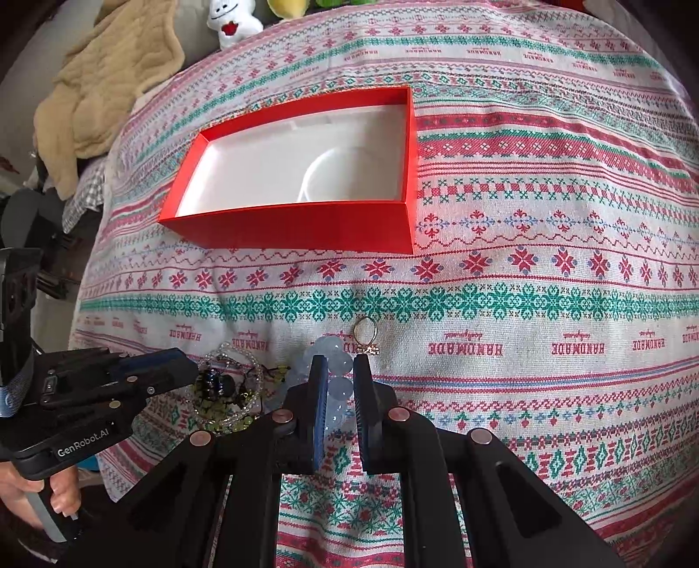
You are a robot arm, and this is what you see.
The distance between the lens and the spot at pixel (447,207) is 158 mm.
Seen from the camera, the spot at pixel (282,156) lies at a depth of 165 mm.
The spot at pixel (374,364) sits 147 mm from the camera.
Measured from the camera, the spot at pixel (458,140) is 165 mm away.
